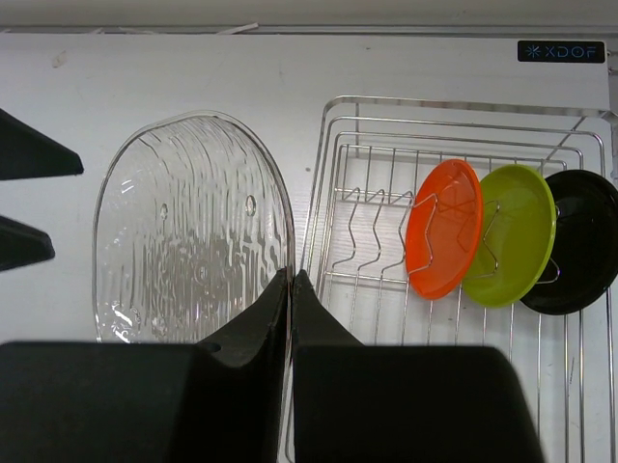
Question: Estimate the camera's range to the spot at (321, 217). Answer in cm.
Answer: 50.7 cm

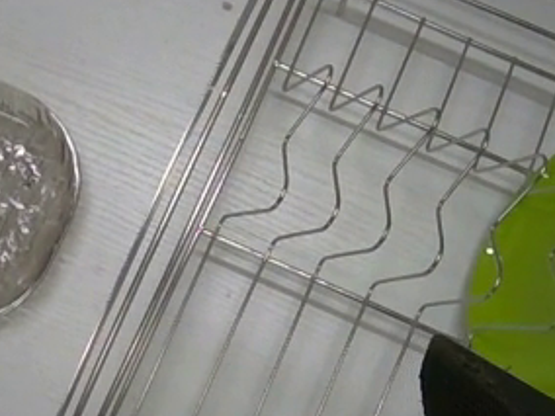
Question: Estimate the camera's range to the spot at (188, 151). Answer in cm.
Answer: 46.2 cm

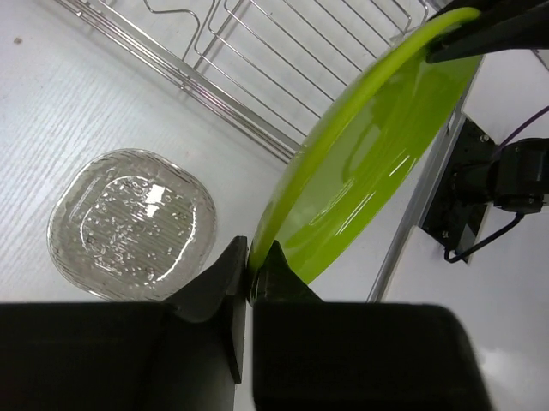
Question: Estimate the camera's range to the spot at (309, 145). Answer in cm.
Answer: 9.9 cm

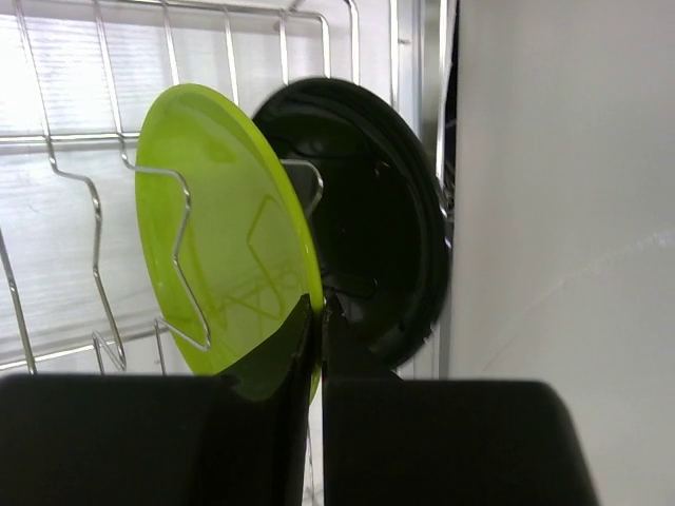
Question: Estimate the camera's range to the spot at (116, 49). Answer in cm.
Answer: 21.4 cm

